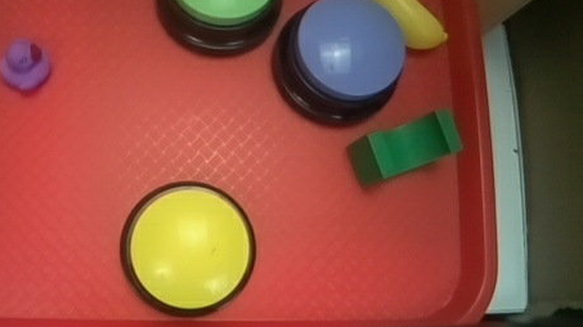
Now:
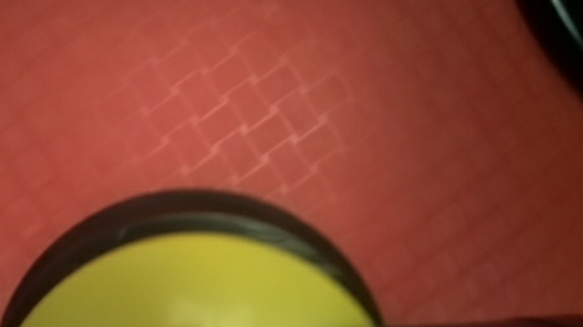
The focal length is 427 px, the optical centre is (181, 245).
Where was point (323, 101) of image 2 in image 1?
[207, 154]
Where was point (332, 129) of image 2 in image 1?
[212, 163]
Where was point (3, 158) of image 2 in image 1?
[100, 193]
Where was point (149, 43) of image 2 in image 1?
[144, 146]
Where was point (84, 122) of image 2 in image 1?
[127, 176]
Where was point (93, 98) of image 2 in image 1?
[128, 168]
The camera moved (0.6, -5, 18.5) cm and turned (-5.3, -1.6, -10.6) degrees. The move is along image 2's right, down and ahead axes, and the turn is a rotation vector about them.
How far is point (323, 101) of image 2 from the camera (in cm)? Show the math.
Match in image 1: (207, 154)
Lens distortion: small
Corrected for the turn = (207, 154) rotated by (5.3, 1.6, 10.6) degrees = (240, 119)
Shift in x = 240 − 323 = -83 px
Pixels from centre = 240 − 181 = 59 px
Depth = (focal length × move right − pixels from centre × move ahead) ÷ shift = (427 × 0.6 − 59 × 18.5) ÷ (-83) = (256.2 − 1091.5) ÷ (-83) = -835.3 ÷ (-83) = 10.1 cm
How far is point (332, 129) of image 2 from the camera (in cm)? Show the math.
Match in image 1: (212, 163)
Lens distortion: small
Corrected for the turn = (212, 163) rotated by (5.3, 1.6, 10.6) degrees = (243, 130)
Shift in x = 243 − 332 = -89 px
Pixels from centre = 243 − 181 = 62 px
Depth = (focal length × move right − pixels from centre × move ahead) ÷ shift = (427 × 0.6 − 62 × 18.5) ÷ (-89) = (256.2 − 1147) ÷ (-89) = -890.8 ÷ (-89) = 10.0 cm
